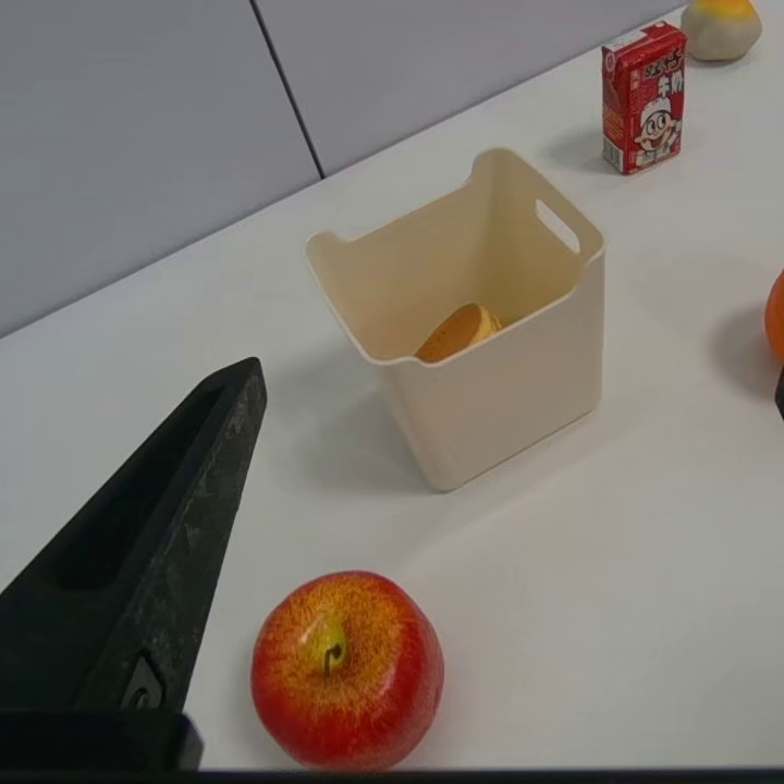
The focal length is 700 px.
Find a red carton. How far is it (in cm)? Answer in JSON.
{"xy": [644, 56], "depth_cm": 44.3}
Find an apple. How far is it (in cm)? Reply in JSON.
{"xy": [348, 654], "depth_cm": 27.0}
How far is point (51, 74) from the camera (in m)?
0.426
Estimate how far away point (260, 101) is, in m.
0.505
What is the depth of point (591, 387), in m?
0.371
